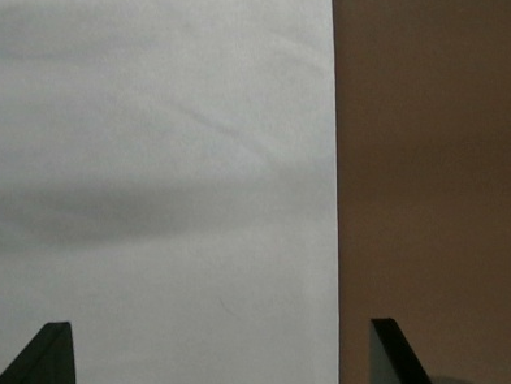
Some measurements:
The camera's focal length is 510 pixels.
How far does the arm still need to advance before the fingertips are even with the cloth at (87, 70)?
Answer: 0.095 m
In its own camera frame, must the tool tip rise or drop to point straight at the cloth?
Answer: up
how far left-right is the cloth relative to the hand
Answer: 0.072 m to the left
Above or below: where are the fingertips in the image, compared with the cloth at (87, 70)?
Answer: below
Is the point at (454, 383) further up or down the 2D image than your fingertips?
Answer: down
